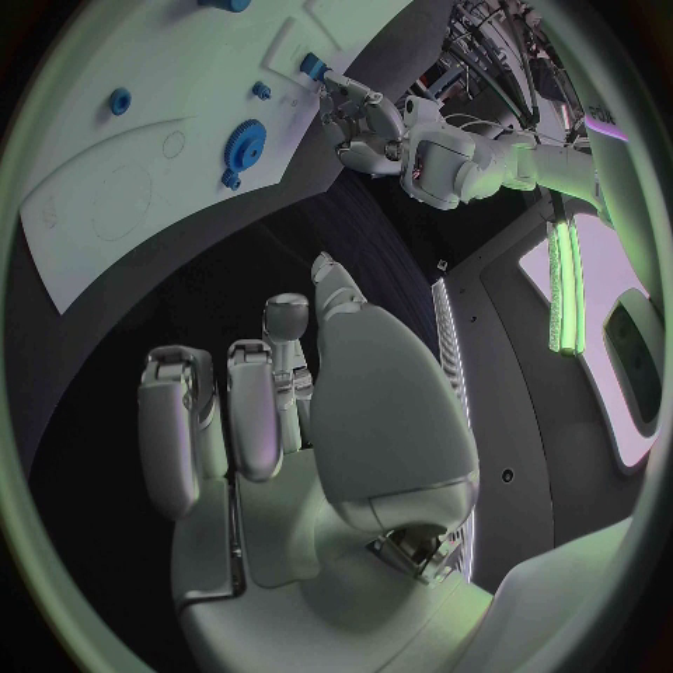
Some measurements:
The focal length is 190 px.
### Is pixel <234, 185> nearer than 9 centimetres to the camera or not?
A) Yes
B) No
B) No

